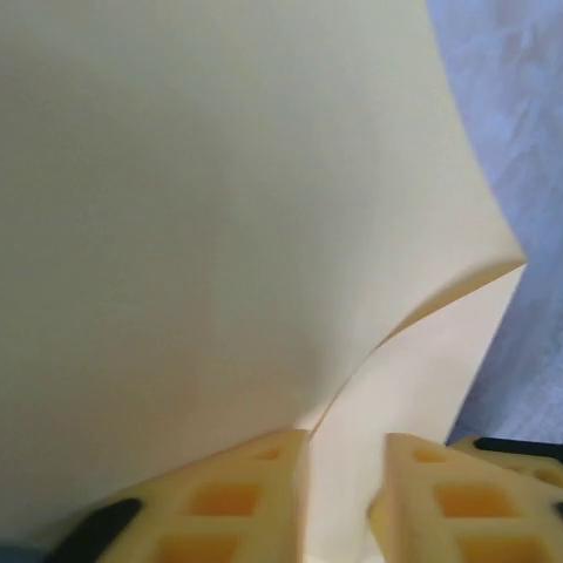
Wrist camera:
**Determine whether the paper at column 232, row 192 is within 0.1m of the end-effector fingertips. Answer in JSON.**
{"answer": true}

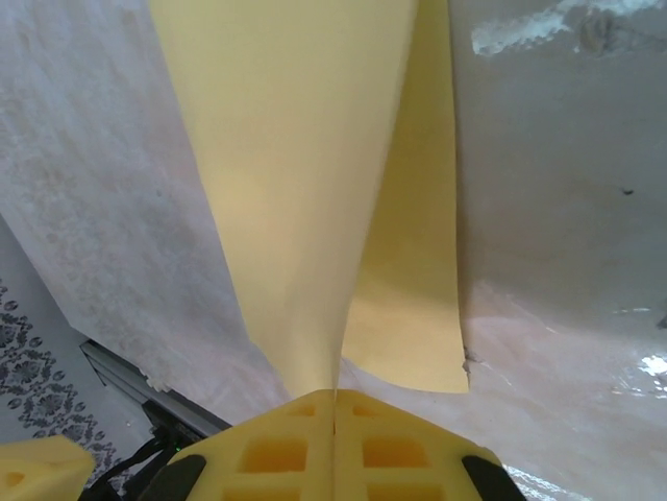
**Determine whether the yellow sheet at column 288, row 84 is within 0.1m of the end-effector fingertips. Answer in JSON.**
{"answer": true}

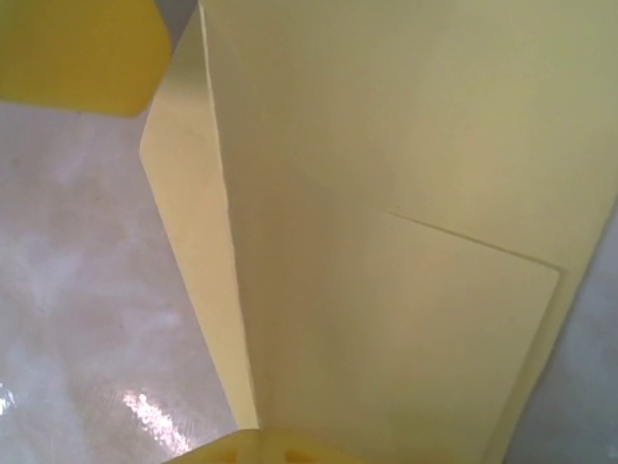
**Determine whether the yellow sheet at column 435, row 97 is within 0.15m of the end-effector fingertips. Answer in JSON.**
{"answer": true}

